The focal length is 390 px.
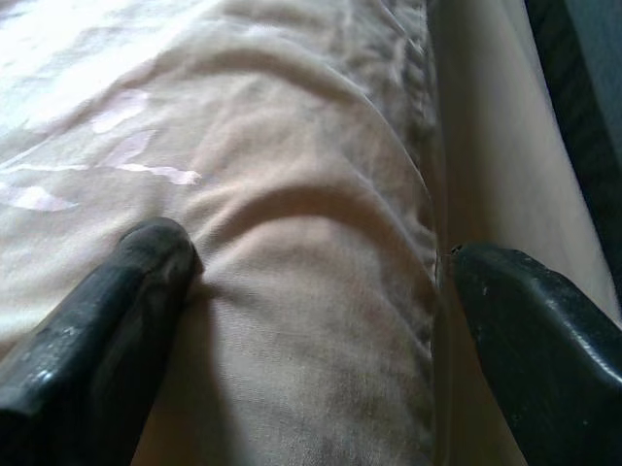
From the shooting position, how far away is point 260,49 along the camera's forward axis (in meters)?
0.13

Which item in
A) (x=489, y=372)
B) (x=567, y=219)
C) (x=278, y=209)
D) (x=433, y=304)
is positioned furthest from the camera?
(x=567, y=219)

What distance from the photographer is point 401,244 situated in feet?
0.38

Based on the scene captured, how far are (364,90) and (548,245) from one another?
182 millimetres

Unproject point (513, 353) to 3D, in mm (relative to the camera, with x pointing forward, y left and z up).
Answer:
(73, -39, -24)

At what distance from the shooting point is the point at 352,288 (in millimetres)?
98

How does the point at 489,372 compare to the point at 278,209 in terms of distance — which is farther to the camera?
the point at 278,209

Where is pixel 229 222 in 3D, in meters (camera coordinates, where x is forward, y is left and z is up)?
(0.100, 0.021, 0.002)

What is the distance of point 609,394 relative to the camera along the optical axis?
0.05 m

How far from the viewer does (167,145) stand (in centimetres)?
11.2

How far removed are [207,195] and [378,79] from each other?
0.260 feet

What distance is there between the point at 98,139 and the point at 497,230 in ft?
0.74

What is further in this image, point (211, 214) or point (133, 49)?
point (133, 49)

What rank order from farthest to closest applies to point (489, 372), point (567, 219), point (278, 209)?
point (567, 219) > point (278, 209) > point (489, 372)

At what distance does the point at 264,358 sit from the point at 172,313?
22mm

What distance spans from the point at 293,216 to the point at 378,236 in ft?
0.08

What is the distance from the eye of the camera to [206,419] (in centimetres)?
7.8

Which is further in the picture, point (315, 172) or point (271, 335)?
point (315, 172)

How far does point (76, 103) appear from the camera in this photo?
0.400 feet

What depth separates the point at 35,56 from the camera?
0.14m

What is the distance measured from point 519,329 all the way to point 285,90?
0.307ft

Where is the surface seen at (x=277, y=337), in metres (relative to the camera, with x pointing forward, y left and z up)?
(0.087, 0.007, -0.024)

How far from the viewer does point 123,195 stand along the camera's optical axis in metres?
0.10
